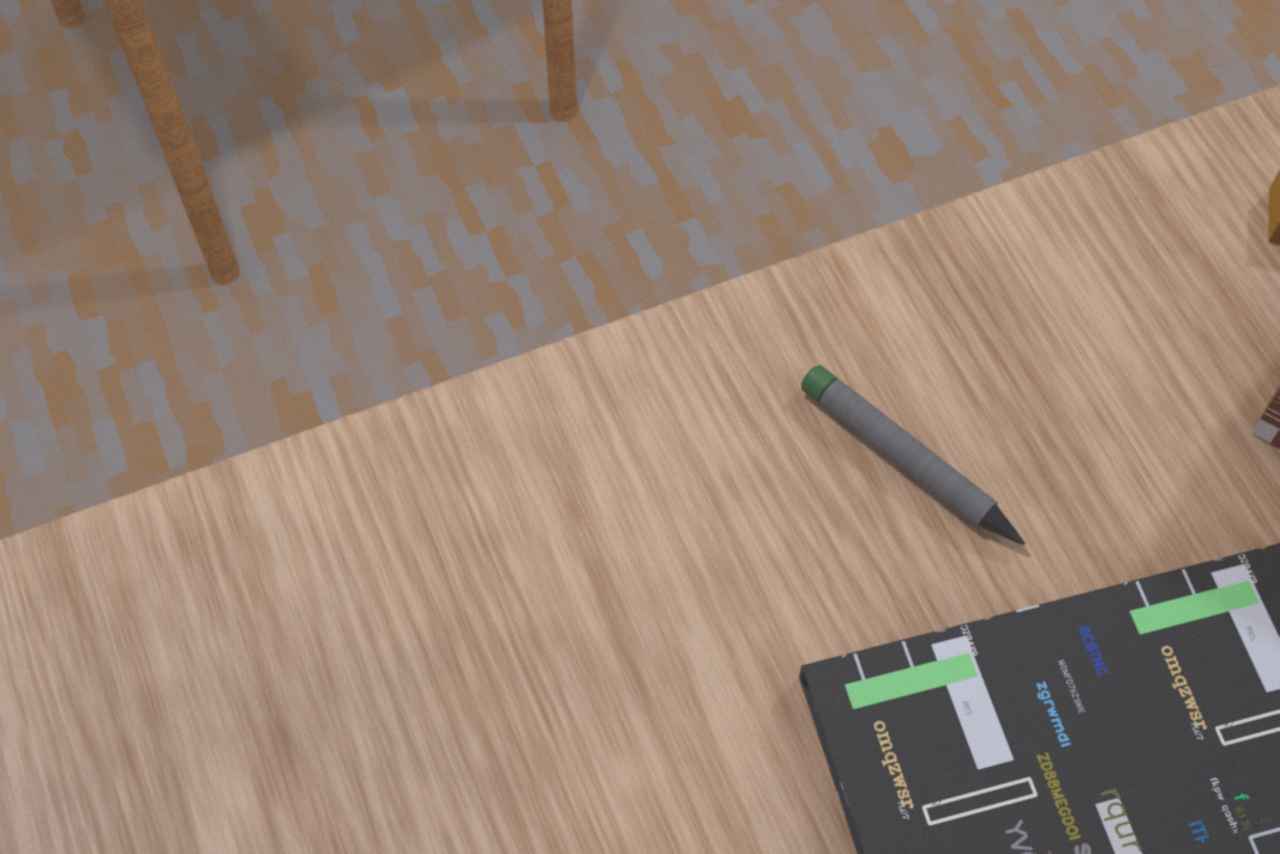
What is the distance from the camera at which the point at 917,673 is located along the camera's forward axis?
0.504 m

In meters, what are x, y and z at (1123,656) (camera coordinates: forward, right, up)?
(0.507, 0.141, -0.067)

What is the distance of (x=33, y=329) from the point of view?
1.654 meters

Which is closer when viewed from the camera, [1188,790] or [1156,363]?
[1188,790]

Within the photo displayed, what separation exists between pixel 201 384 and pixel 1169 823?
4.198 ft

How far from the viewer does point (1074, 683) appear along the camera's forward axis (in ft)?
1.649

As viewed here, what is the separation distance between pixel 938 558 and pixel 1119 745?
0.256 ft

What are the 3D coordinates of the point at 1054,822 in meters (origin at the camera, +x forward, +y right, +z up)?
(0.483, 0.115, -0.110)

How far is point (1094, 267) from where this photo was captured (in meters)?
0.586

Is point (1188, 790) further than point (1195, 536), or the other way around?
point (1195, 536)

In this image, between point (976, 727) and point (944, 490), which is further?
point (944, 490)

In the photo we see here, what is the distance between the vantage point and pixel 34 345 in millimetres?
1646

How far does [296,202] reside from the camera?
5.662ft

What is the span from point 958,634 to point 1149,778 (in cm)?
6.6

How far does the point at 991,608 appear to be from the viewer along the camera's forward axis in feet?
1.726

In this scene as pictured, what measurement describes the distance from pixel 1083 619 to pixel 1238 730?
0.172 feet

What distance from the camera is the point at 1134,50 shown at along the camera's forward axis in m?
1.820
